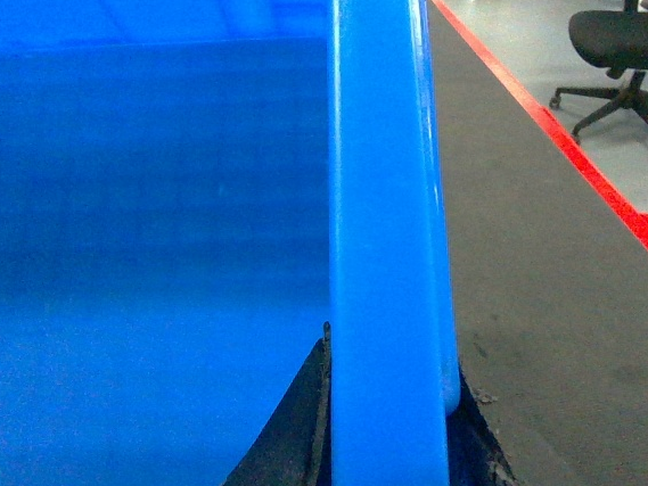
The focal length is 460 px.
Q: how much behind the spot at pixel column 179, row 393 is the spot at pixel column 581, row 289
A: 0.243 m
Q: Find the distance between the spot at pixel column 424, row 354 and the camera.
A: 0.066 m
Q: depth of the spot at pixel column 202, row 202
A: 0.247 m
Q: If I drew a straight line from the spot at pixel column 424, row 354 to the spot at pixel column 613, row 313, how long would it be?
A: 0.457 m
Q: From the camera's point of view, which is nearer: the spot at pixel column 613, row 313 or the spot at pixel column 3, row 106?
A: The spot at pixel column 3, row 106
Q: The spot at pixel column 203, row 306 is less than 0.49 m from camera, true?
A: Yes
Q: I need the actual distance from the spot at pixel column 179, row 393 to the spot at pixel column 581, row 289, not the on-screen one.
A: 0.412 m
